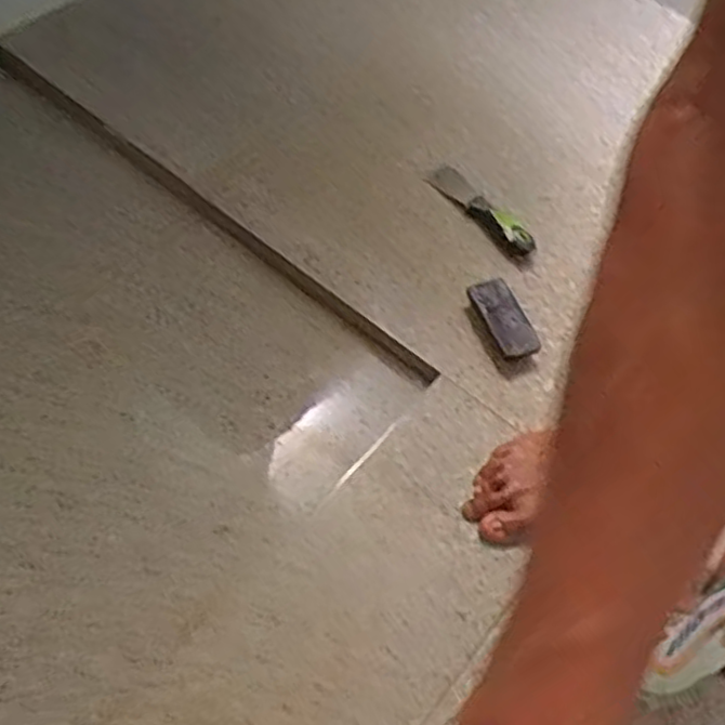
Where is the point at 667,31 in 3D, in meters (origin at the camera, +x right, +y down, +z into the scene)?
(0.503, -0.546, 1.262)

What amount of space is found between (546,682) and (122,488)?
61.1 cm

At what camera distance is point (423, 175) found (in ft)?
3.270

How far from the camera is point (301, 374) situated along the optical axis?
86.5 centimetres

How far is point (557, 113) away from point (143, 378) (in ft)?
2.405

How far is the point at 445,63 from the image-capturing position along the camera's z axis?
115.7cm

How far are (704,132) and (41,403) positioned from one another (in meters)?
0.734

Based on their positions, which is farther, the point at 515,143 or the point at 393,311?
the point at 515,143

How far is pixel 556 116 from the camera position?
3.725 ft

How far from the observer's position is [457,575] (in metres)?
0.721

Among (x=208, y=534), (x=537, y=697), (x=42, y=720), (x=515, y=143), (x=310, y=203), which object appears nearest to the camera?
(x=537, y=697)

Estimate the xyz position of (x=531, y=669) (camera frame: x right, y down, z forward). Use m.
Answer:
(0.052, 0.094, 0.232)

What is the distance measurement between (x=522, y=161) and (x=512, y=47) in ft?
0.908

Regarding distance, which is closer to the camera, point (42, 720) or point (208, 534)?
point (42, 720)

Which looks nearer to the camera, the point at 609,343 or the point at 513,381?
the point at 609,343

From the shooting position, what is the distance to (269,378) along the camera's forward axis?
85.7 cm

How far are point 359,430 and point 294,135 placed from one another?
1.702 ft

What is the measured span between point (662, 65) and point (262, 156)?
68.5cm

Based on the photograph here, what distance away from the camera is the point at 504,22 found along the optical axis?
123.8 centimetres

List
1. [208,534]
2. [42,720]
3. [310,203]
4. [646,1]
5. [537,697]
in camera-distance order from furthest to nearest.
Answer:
1. [646,1]
2. [310,203]
3. [208,534]
4. [42,720]
5. [537,697]

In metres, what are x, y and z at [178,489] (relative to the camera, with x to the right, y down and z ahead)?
(-0.190, 0.131, 0.769)

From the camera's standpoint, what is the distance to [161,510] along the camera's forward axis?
755 millimetres

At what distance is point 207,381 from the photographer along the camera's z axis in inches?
33.14
